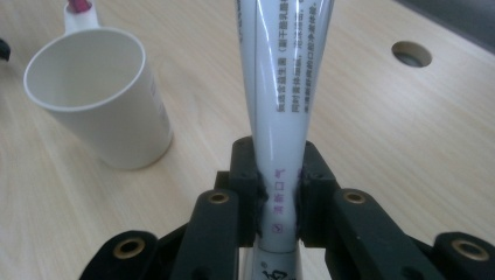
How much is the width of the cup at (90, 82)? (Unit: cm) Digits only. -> 7.4
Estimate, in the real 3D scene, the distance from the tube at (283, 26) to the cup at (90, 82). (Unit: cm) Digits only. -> 19.6
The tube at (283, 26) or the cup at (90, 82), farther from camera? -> cup
